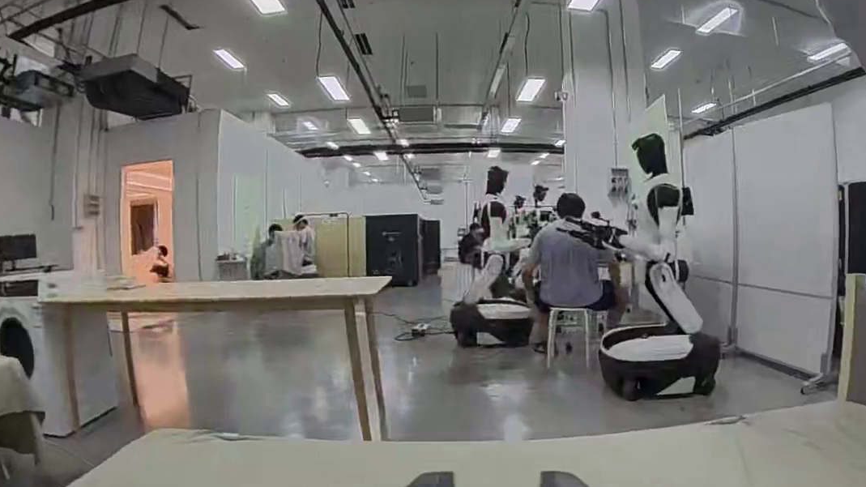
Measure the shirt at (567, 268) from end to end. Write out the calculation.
Actual size ≈ 51.0 cm
Edge pixels: (567, 232), (567, 306)
Apparent size = 306 - 232 = 74 px
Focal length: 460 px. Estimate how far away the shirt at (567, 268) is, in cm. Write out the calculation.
Distance = focal length * actual size / apparent size = 460 * 51.0 / 74 = 317.0 cm
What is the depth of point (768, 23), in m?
6.61
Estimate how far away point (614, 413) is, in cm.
235.5
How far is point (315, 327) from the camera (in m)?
5.08
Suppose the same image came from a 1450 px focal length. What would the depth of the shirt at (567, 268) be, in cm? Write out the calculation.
Distance = focal length * actual size / apparent size = 1450 * 51.0 / 74 = 999.3 cm
